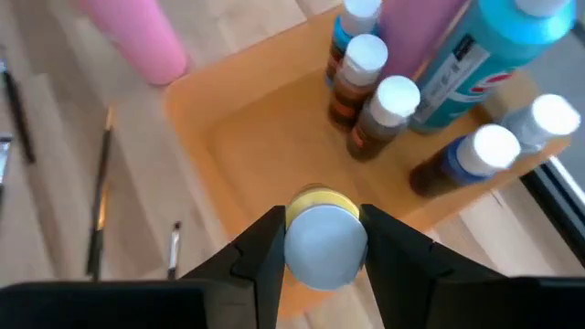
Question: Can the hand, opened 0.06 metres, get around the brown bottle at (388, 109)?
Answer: Yes

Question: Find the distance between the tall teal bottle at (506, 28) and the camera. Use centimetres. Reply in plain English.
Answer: From where the picture was taken, the tall teal bottle at (506, 28) is about 15.2 centimetres away.

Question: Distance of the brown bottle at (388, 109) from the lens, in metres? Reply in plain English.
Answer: The distance between the lens and the brown bottle at (388, 109) is 0.180 metres.

